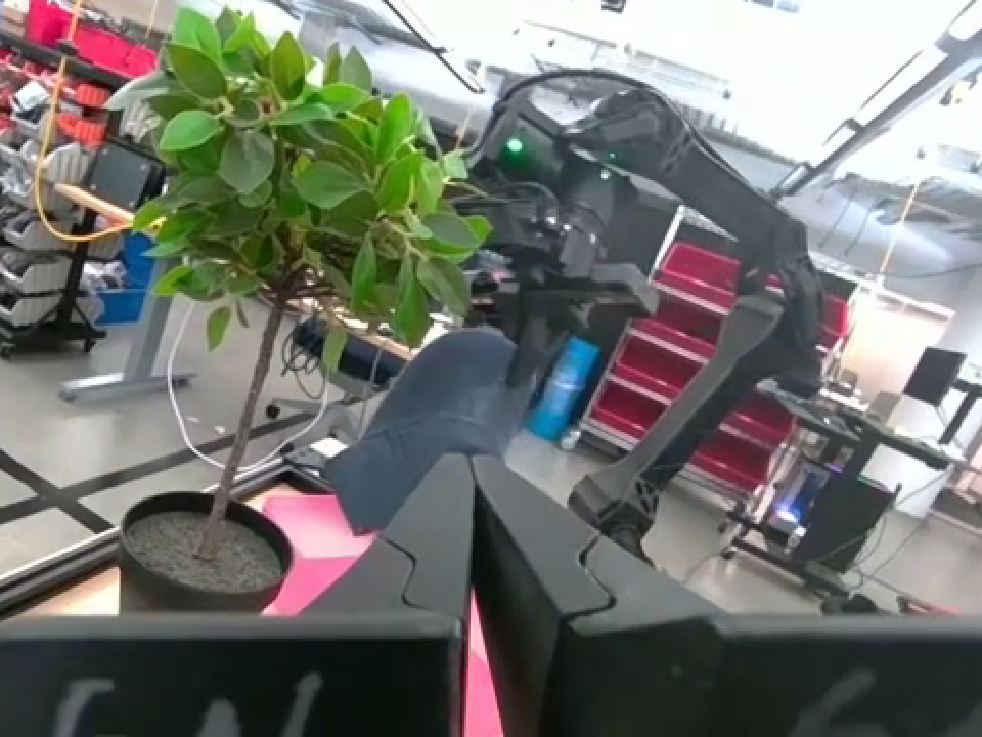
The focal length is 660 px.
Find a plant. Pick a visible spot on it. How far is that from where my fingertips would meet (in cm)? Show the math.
Where the fingertips would meet: at (471, 491), depth ≈ 11.0 cm
Plant: at (303, 213), depth ≈ 34.3 cm
Ahead = object depth - fingertip depth = 34.3 - 11.0 = 23.3 cm
Right of the fingertips ≈ -6.5 cm
Down from the fingertips ≈ -10.2 cm
Straight-line distance = sqrt(ahead^2 + right^2 + down^2) = sqrt(23.3^2 + (-6.5)^2 + (-10.2)^2) = 26.3 cm
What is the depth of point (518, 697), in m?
0.076
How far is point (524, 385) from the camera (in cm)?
55.3
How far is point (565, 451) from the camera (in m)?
4.541
